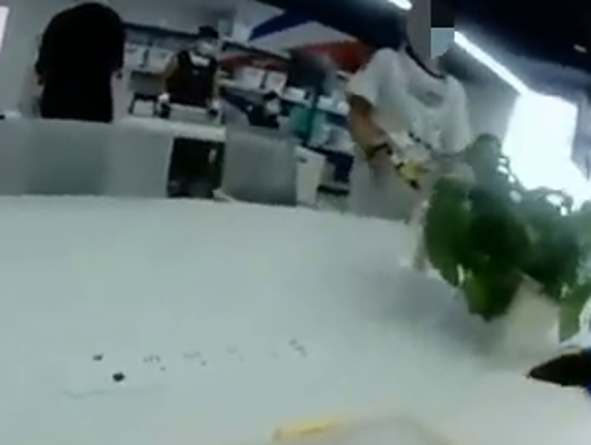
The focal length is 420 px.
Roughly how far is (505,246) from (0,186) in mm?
922

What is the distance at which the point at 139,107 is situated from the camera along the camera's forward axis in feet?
14.319

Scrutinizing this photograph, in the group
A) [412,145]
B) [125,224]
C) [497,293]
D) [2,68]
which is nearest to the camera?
[497,293]

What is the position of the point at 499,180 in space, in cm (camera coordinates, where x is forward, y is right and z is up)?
(58.2, 30.6, 7.6)

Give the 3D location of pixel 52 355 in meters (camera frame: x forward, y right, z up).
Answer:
(0.325, -0.225, -0.113)

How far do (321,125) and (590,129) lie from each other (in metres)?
3.051

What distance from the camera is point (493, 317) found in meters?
0.584

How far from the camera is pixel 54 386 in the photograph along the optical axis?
28.8cm

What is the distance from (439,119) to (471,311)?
3.454ft

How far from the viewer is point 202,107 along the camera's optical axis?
3999mm

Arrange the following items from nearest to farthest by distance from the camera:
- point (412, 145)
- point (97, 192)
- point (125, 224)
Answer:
point (125, 224), point (97, 192), point (412, 145)

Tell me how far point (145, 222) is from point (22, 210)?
0.796 ft

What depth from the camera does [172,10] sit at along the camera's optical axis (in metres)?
4.279

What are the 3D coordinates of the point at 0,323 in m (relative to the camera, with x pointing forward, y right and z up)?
(0.344, -0.301, -0.088)

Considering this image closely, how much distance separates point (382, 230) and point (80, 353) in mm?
932

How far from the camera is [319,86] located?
4.194 meters

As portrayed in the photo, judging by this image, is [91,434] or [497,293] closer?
[91,434]

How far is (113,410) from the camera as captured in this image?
0.286 metres

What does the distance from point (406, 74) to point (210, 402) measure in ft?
4.549

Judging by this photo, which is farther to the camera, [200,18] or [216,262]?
[200,18]

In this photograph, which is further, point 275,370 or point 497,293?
point 497,293

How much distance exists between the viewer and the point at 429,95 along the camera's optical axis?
57.33 inches

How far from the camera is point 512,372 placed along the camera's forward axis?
0.535m
